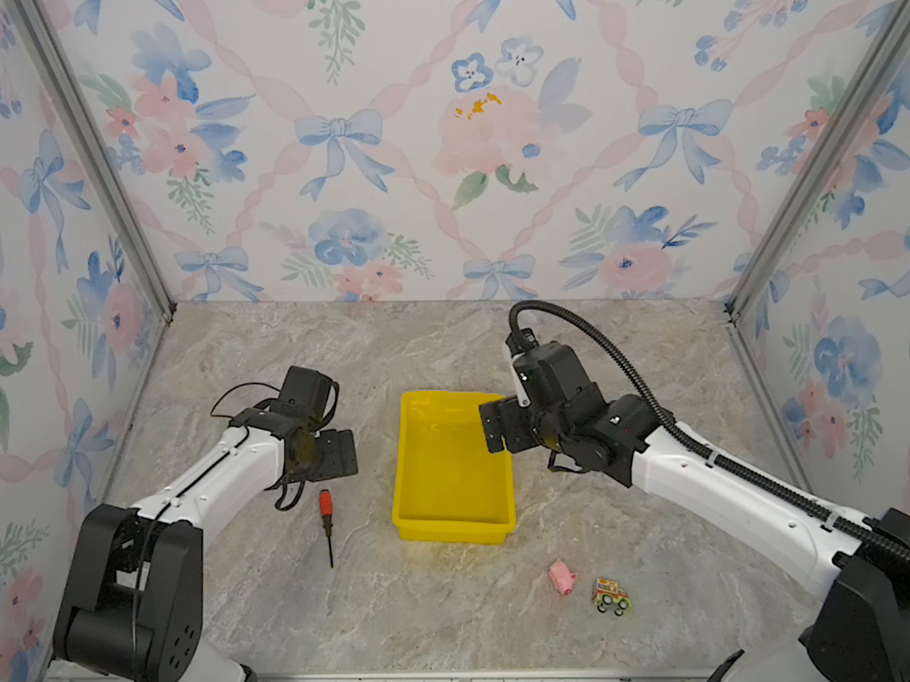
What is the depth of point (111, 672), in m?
0.453
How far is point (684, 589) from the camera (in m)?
0.870
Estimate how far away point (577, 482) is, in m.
0.982
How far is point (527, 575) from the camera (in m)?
0.887
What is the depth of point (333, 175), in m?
1.037
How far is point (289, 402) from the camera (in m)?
0.729
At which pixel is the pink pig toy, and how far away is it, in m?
(560, 574), 0.860 m
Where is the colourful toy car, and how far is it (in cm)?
(606, 595), 84.0 cm
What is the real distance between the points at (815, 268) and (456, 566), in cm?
79.6
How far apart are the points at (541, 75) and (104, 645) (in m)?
0.904
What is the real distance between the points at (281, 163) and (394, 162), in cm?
19.3
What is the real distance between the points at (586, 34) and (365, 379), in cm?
65.4
